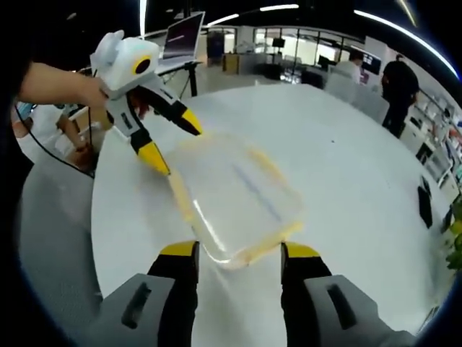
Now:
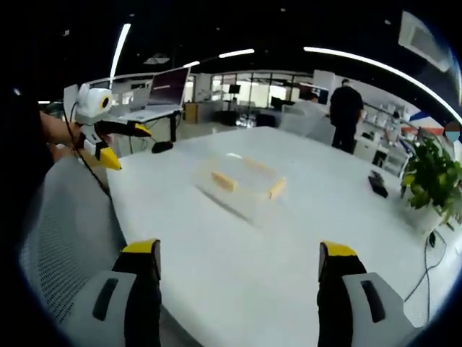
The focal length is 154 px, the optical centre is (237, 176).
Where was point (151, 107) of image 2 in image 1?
[167, 59]
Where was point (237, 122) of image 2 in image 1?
[282, 77]
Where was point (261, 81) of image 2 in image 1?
[308, 38]
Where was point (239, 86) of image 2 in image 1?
[283, 40]
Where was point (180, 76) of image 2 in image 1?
[194, 26]
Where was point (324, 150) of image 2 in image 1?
[374, 129]
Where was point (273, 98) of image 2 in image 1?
[321, 57]
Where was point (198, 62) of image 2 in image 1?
[238, 15]
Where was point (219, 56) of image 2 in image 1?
[260, 9]
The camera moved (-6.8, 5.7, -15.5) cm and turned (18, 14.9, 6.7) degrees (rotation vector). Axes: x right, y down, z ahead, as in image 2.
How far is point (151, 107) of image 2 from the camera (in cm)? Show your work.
Match in image 1: (167, 59)
Lens distortion: too large to triangulate
Depth ~ 77.4 cm
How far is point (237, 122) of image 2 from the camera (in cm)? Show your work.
Match in image 1: (282, 77)
Lens distortion: too large to triangulate
Depth ~ 526.8 cm
